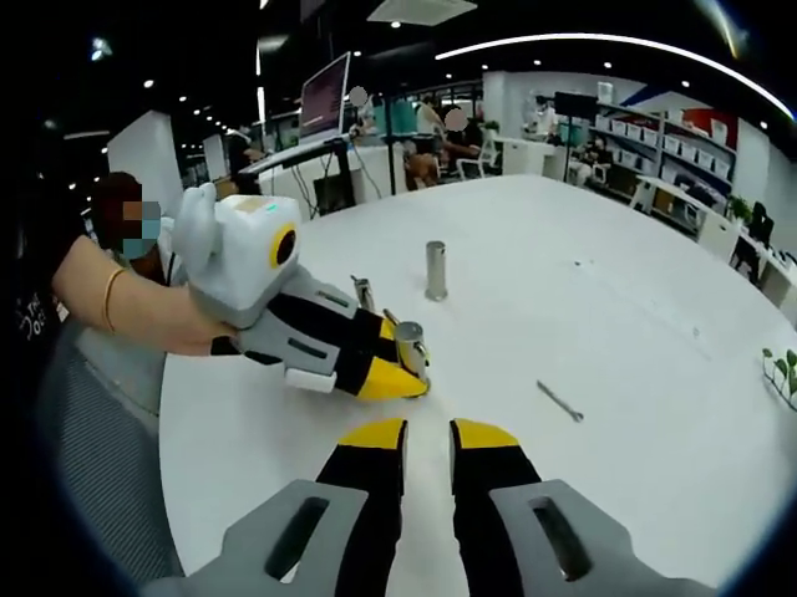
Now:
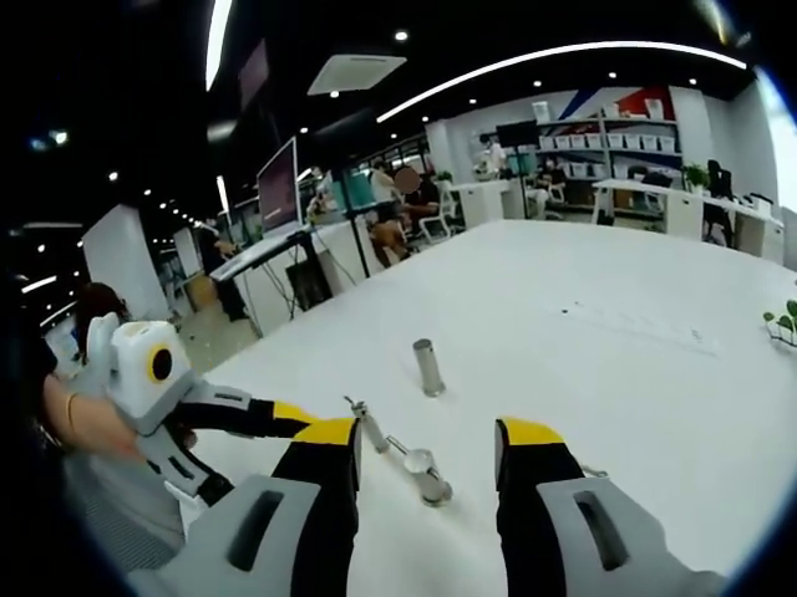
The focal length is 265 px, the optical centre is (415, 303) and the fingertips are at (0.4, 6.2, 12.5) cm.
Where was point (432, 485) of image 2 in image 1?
[415, 359]
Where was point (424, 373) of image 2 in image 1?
[430, 276]
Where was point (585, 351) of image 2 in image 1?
[588, 305]
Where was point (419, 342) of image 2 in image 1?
[432, 243]
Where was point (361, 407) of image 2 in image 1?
[363, 284]
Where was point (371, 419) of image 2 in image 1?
[370, 297]
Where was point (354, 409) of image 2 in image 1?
[356, 285]
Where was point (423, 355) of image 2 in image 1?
[434, 256]
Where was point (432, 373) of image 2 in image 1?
[438, 278]
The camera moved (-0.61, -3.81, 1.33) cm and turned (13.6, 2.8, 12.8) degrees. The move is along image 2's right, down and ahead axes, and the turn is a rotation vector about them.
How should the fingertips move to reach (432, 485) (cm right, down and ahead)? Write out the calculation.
In image 1: (415, 359)
Lens distortion: too large to triangulate
Depth by eye ≈ 14.7 cm
Right of the camera ≈ 1.1 cm
Down from the camera ≈ 12.2 cm
Offset = (right, down, depth) − fingertips = (1.1, 12.2, 14.7) − (0.4, 6.2, 12.5) = (0.7, 6.0, 2.2) cm
Between the fingers? no
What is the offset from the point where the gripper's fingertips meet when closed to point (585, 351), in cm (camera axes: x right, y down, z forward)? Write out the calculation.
In image 1: (588, 305)
Lens distortion: too large to triangulate
Depth by eye ≈ 26.9 cm
Right of the camera ≈ 20.6 cm
Down from the camera ≈ 5.8 cm
Offset = (right, down, depth) − fingertips = (20.6, 5.8, 26.9) − (0.4, 6.2, 12.5) = (20.2, -0.4, 14.4) cm
Between the fingers? no
